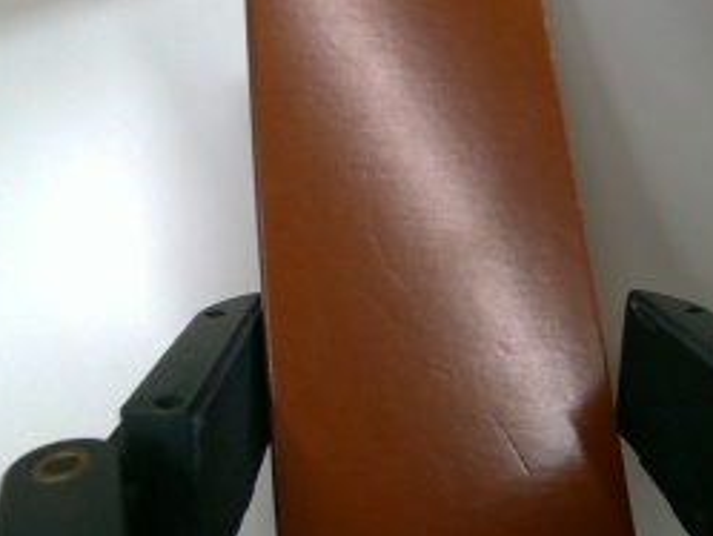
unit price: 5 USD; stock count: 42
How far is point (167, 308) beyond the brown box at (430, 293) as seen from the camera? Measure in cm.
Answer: 5.8
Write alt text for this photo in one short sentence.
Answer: A glossy brown box sits between two black gripper jaws over a white surface.
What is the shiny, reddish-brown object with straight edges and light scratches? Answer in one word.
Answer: Box
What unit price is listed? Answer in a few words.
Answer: 5 USD
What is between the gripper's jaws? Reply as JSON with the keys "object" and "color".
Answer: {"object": "box", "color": "brown"}
